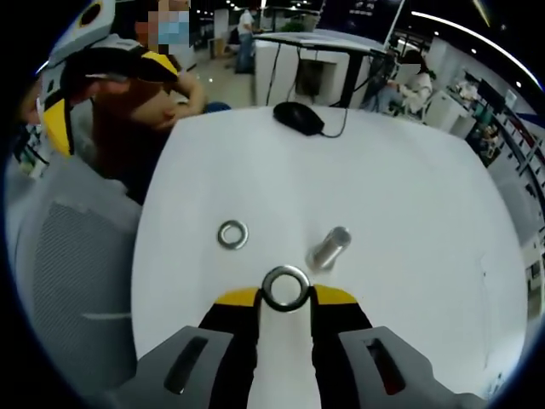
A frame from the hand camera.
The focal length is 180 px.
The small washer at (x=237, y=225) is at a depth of 208 mm.
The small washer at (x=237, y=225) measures 36 mm across.
